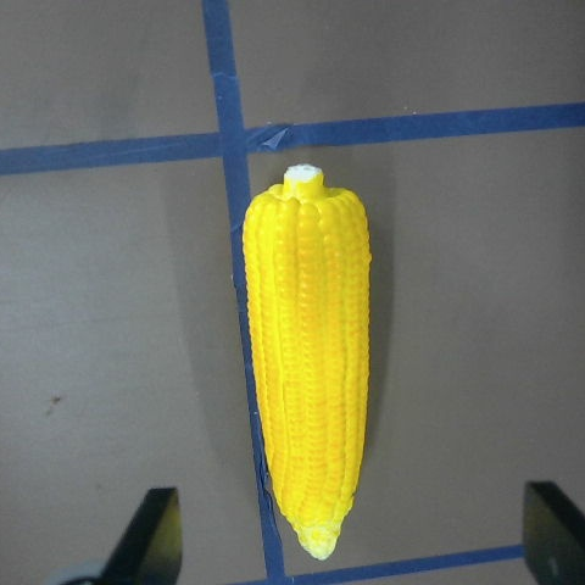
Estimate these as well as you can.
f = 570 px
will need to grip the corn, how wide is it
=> 1.9 inches
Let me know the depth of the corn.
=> 8.5 inches
